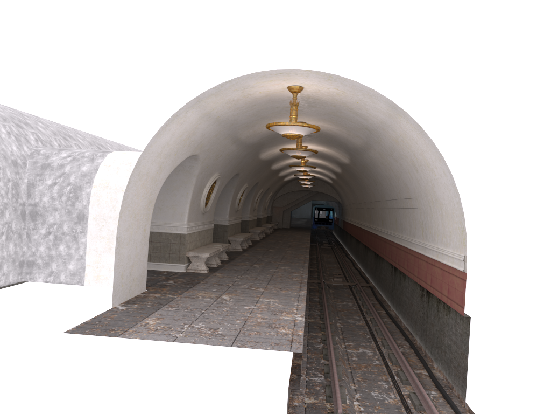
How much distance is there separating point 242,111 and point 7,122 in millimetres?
5101

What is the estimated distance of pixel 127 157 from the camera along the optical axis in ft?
33.4

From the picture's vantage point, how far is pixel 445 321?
28.5 ft

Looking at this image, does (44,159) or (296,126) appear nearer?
(296,126)

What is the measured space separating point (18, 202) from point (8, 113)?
267cm

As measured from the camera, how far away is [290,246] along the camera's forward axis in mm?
21854

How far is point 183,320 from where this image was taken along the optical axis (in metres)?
7.28

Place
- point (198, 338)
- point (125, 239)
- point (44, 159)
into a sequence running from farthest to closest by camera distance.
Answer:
point (44, 159), point (125, 239), point (198, 338)

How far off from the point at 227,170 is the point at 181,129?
599 cm

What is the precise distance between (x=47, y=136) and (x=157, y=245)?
3.76 meters

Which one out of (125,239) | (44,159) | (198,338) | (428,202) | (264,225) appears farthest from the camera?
(264,225)

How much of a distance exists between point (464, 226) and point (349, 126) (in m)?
4.56

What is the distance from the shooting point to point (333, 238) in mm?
45259

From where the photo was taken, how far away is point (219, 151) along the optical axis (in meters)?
12.1

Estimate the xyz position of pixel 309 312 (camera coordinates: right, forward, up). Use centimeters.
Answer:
(93, 1293, -287)

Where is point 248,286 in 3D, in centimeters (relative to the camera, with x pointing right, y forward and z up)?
(-59, 1060, -176)

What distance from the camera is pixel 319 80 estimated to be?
8063 mm

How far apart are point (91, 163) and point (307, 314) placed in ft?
21.7

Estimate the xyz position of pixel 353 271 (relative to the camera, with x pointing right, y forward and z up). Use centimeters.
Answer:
(357, 2193, -298)

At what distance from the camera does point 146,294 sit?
9.05m

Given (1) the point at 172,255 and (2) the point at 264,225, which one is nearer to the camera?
(1) the point at 172,255

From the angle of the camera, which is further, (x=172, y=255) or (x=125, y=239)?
(x=172, y=255)

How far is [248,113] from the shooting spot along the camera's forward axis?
10312 millimetres
